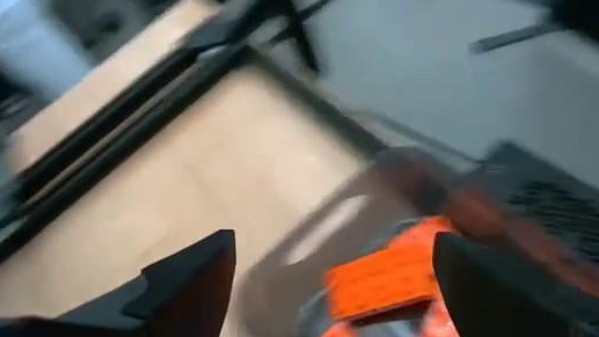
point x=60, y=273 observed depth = 349 mm
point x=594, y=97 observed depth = 1111 mm
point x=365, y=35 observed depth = 1560 mm
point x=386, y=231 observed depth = 268 mm
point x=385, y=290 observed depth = 227 mm
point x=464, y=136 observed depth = 1188 mm
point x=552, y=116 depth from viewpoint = 1126 mm
